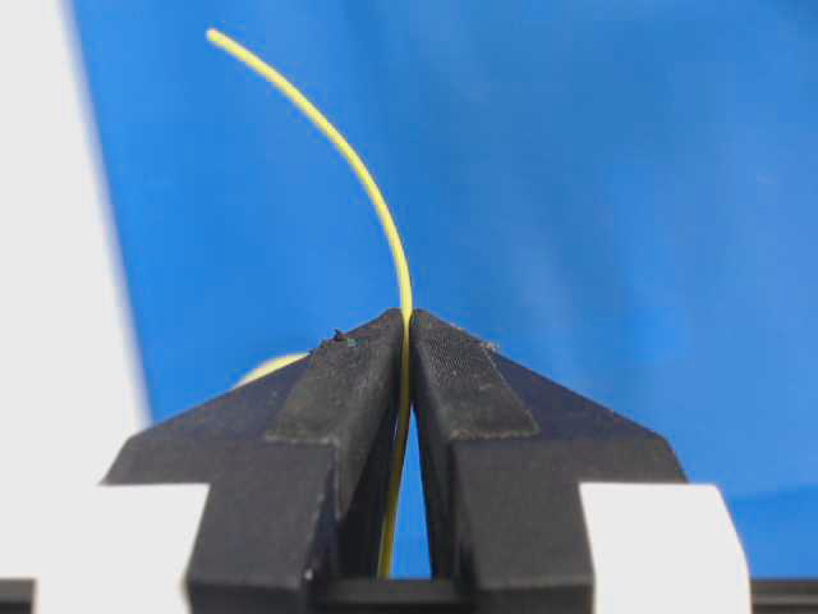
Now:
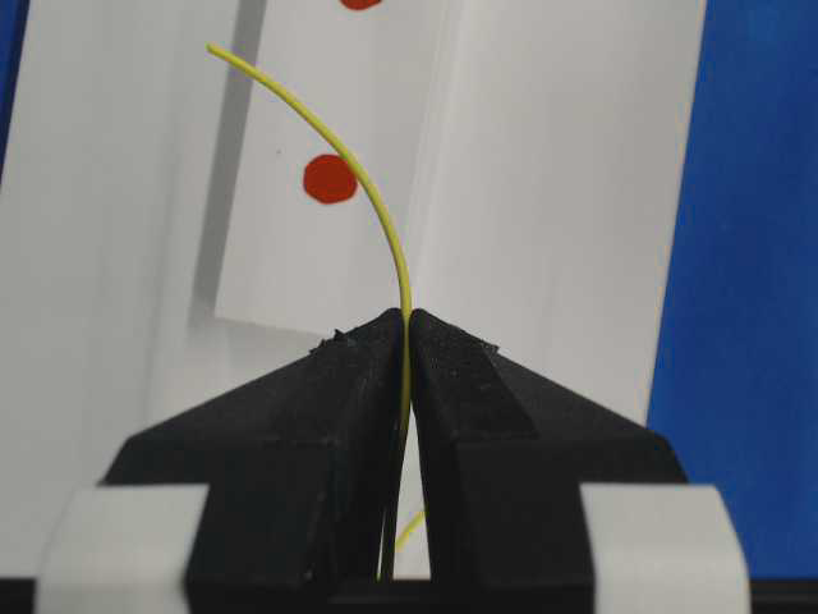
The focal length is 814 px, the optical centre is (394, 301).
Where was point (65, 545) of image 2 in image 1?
on the gripper
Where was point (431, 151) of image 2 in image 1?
out of view
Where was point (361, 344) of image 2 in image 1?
on the gripper
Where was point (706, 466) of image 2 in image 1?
hidden
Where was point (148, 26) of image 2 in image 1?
out of view
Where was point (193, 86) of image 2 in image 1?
out of view
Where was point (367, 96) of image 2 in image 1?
out of view
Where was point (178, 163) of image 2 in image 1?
out of view
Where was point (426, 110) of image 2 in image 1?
out of view
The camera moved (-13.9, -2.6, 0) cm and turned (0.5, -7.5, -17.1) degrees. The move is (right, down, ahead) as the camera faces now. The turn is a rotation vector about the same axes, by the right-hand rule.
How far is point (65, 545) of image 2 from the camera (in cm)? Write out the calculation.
Same point in image 1: it moves with the camera, so can't triangulate
Estimated depth ~ 6.5 cm
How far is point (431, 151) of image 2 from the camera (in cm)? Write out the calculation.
Same point in image 1: out of view, so can't triangulate
Estimated depth ~ 27.3 cm
